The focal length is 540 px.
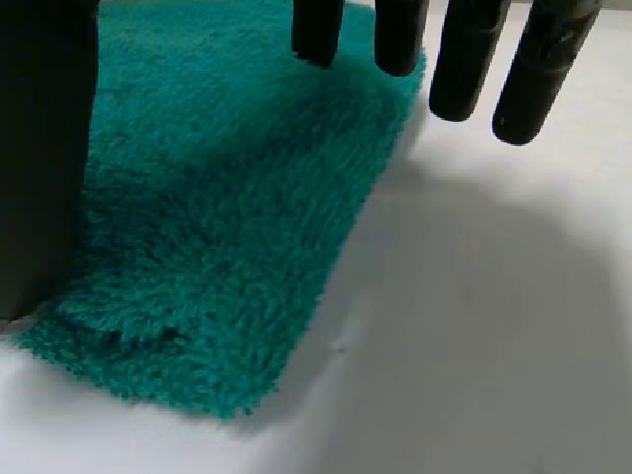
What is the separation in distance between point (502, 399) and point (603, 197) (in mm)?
101

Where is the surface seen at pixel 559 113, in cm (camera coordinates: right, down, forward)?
(11.2, -5.7, 25.2)

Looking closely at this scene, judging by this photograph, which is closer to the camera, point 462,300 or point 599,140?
point 462,300

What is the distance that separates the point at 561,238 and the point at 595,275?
0.060 ft

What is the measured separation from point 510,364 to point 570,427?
1.7 cm

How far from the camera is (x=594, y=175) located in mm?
194

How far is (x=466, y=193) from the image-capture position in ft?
0.585

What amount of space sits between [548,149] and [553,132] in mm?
21

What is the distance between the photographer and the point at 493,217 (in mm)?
166

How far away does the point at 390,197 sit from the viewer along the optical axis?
174 mm

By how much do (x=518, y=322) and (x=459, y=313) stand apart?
0.013 meters

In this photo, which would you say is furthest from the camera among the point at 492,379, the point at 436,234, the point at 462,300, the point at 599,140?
the point at 599,140

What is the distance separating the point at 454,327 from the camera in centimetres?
12.6

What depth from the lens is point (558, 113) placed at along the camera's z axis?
252 mm

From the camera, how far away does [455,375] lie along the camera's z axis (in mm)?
115

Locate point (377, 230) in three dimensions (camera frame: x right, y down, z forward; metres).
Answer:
(0.018, -0.002, 0.158)

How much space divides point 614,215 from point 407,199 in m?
0.064

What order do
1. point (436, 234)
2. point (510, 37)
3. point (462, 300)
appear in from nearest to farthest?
point (462, 300), point (436, 234), point (510, 37)

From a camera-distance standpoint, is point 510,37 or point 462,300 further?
point 510,37

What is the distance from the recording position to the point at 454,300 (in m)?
0.134

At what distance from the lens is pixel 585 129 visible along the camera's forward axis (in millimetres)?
233

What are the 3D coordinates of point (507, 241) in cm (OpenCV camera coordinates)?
(5.4, 0.1, 15.5)
